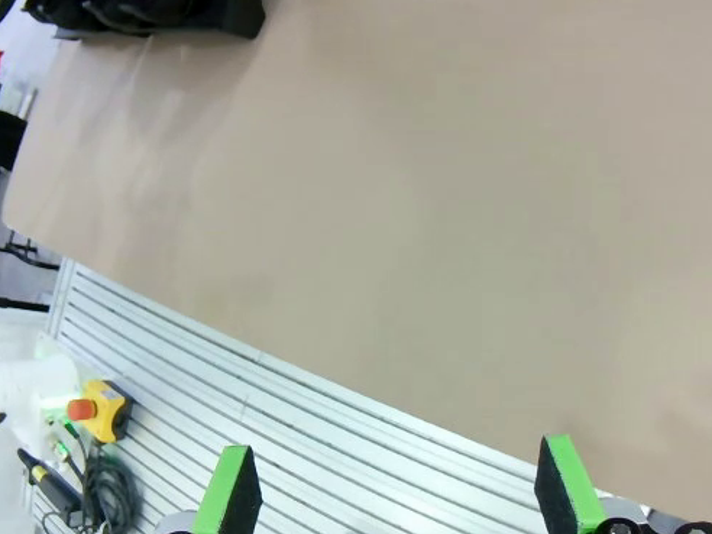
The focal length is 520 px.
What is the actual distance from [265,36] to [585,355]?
52.0 centimetres

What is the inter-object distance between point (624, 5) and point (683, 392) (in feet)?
1.246

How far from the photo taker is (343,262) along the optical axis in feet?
1.721

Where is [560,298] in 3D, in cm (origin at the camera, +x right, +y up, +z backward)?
(17.7, -2.6, -43.2)

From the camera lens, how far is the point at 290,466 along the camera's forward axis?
666 mm

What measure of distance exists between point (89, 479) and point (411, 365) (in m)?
0.669

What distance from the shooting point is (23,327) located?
1.867m

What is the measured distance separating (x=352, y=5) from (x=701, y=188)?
0.428 metres

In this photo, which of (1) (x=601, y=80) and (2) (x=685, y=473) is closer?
(2) (x=685, y=473)

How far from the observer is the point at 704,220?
1.270 feet

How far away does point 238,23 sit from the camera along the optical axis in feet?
1.922

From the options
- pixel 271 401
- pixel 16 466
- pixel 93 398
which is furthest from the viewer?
pixel 16 466

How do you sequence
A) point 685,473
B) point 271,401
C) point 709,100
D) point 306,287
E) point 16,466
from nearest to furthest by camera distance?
point 685,473 → point 709,100 → point 306,287 → point 271,401 → point 16,466

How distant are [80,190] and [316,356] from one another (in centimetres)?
48.6

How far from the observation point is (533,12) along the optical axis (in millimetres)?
478

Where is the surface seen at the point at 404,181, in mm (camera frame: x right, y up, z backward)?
(47, 84, -509)

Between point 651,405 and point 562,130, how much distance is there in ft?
0.852

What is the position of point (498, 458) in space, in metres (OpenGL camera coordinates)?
(0.161, -0.216, -0.556)

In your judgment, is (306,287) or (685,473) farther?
(306,287)

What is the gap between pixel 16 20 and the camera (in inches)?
114.99

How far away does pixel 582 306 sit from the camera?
0.423m

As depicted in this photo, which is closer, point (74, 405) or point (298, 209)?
point (298, 209)

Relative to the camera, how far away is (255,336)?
0.555 meters
